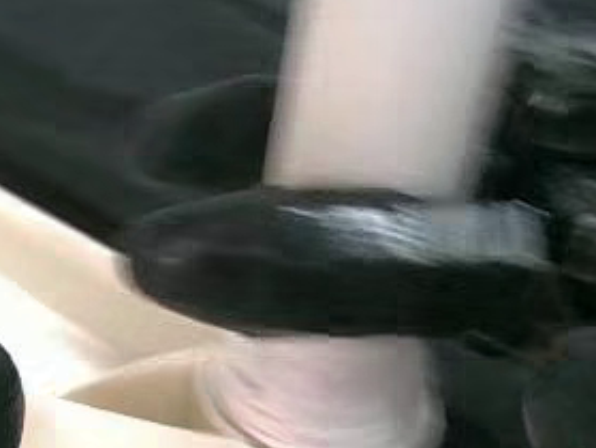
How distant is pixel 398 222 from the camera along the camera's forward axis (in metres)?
0.135

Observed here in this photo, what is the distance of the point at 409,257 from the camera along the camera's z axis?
134 mm

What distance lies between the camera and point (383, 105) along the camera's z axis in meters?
0.144

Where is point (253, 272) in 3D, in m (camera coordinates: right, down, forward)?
(-0.007, 0.007, 0.131)

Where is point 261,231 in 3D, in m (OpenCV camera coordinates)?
(-0.005, 0.001, 0.131)

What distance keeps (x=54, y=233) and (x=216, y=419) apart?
0.064 meters

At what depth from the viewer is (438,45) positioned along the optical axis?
143mm

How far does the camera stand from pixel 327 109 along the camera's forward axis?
0.148m

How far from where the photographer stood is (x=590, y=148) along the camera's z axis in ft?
0.505

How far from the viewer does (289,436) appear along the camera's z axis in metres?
0.166

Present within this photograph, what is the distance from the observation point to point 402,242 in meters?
0.134

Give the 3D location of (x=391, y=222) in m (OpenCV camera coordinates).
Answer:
(0.014, 0.000, 0.135)

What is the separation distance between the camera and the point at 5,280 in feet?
0.654

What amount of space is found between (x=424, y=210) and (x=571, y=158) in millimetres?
32

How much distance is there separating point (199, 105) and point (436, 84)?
0.058 meters
